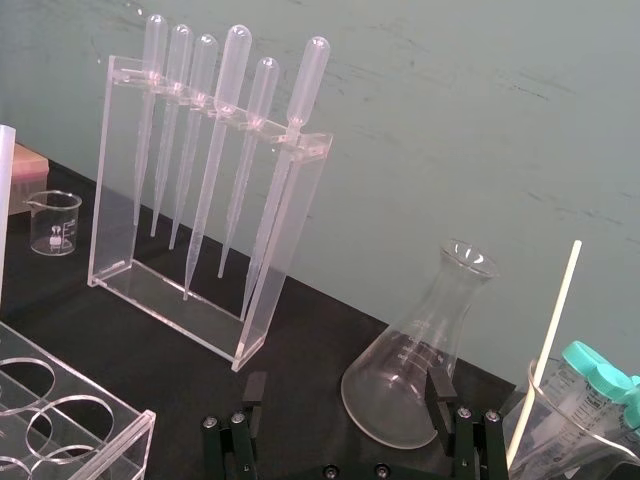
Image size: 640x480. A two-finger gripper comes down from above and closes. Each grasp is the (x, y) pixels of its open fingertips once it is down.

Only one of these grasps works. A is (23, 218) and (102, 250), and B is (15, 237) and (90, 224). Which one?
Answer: B

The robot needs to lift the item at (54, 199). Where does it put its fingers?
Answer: [[10, 227], [92, 230]]

